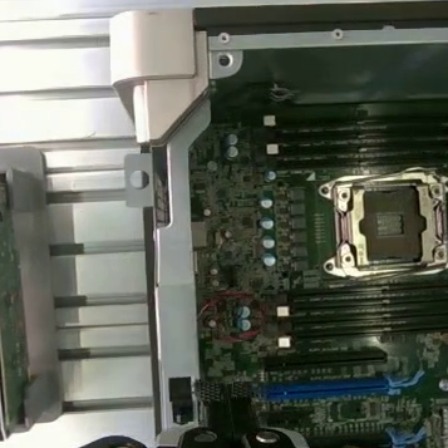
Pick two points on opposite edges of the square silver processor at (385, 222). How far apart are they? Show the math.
Actual size ≈ 8.2 cm
Endpoints: (335, 226), (445, 219)
Size in the image = √((445 - 335)² + (226 - 219)²) = 110 px
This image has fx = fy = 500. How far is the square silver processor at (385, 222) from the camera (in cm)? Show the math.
Distance from the camera = focal length · actual size / size in the image = 500 · 8.2 / 110 = 37.3 cm
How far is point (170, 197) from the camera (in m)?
0.227
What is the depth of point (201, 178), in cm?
36.2
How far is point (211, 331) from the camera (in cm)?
36.0
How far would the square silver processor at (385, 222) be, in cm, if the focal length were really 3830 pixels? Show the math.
Distance from the camera = focal length · actual size / size in the image = 3830 · 8.2 / 110 = 285.5 cm
